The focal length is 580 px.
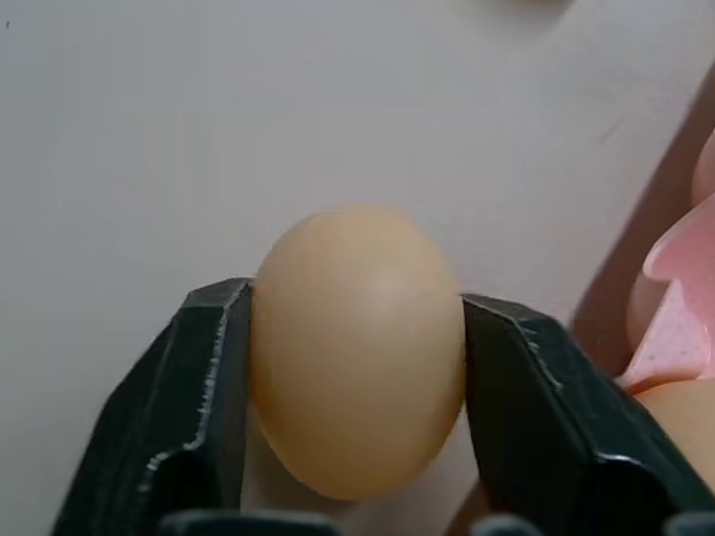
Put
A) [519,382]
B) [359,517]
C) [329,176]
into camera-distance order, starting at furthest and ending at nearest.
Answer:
1. [329,176]
2. [359,517]
3. [519,382]

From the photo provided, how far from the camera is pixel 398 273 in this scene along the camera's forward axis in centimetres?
8.7

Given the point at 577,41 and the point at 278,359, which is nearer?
the point at 278,359

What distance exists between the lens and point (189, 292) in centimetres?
9.3

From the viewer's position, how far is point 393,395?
8.3 cm

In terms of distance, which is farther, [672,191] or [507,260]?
[672,191]

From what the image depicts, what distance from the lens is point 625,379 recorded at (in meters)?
0.093

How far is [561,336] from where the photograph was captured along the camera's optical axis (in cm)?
7.9

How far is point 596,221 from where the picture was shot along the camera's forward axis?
14.8 centimetres

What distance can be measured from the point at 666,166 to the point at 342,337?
122 mm

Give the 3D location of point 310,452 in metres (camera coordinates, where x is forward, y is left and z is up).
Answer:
(0.084, 0.007, -0.027)

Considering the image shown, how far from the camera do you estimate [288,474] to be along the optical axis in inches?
3.92

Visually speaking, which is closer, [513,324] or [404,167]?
[513,324]

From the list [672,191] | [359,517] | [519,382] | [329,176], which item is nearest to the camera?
[519,382]

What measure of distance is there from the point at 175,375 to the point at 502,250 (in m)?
0.089

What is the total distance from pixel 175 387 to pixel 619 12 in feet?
0.564

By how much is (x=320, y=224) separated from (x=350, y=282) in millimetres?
14

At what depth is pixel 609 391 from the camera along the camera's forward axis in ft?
0.234

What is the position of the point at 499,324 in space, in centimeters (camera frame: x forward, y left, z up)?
(8.4, -2.0, -0.8)

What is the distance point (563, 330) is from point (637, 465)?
0.021 metres

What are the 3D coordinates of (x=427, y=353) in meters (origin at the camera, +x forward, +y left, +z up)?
(0.086, -0.010, -0.013)

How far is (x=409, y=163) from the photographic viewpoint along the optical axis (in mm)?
134

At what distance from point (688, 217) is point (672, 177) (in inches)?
1.88
